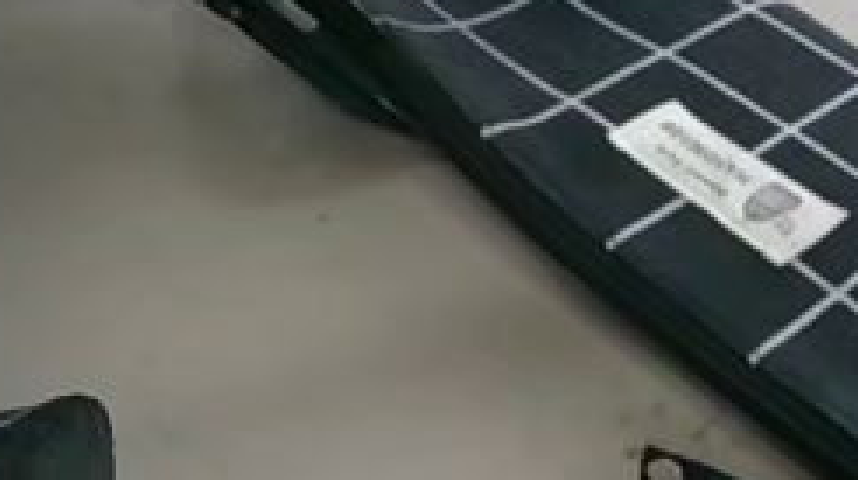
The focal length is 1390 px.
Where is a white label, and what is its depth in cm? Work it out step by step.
Position in the image: (726, 183)
Opposite edges: (632, 123), (815, 241)
Apparent size = sqrt((815 - 632)^2 + (241 - 123)^2) = 218 px
Actual size: about 5.0 cm
Depth = focal length * actual size / apparent size = 1390 * 5.0 / 218 = 31.9 cm
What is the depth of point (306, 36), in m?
0.318
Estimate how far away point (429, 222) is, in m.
0.302
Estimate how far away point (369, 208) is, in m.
0.302
